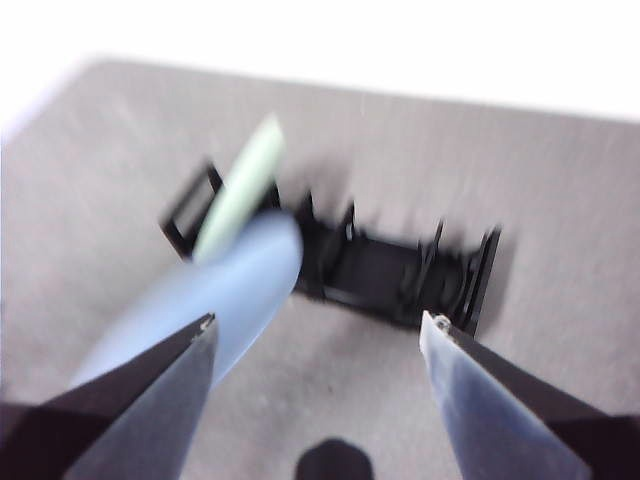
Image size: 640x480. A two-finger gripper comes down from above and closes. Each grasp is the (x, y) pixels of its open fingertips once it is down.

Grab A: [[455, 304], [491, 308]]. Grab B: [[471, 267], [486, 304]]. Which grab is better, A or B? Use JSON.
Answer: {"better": "A", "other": "finger_hits_object"}

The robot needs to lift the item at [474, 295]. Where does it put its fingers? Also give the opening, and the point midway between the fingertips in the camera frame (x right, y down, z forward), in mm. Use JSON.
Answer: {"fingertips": [[461, 278], [497, 287]], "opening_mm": 38, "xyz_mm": [169, 50, 504]}

